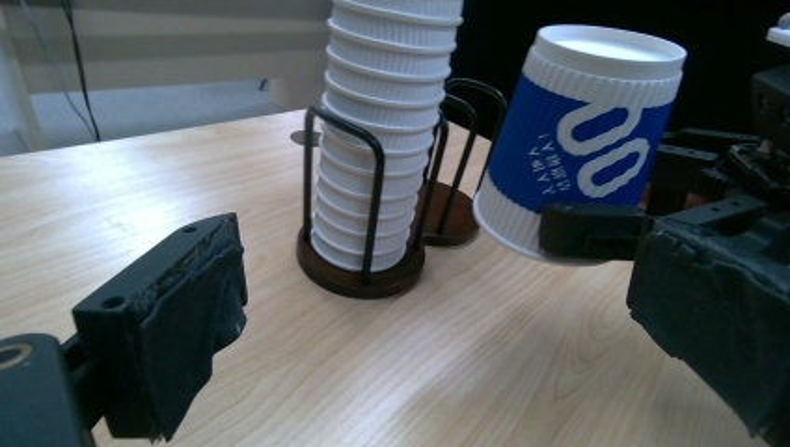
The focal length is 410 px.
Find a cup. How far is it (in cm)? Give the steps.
Pixel: (584, 140)
Edges: (508, 115), (649, 167)
Apparent size = sqrt((649 - 508)^2 + (167 - 115)^2) = 150 px
Physical size ≈ 6.3 cm
Distance = focal length * physical size / apparent size = 410 * 6.3 / 150 = 17.2 cm
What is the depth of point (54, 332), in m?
0.24
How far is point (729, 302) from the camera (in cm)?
6.8
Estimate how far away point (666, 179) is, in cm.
21.6
